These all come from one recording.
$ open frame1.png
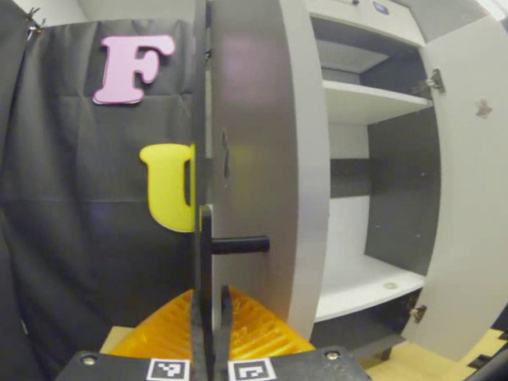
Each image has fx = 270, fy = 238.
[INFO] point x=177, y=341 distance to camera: 84mm
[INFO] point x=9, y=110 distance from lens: 383mm
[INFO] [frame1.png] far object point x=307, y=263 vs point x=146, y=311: point x=146, y=311
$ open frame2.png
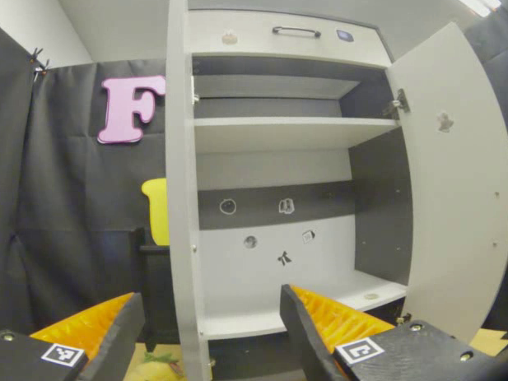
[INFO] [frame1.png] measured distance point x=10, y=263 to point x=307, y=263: 624mm
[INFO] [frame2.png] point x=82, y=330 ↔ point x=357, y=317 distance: 125mm
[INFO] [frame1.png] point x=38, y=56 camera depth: 418mm
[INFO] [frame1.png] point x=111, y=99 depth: 514mm
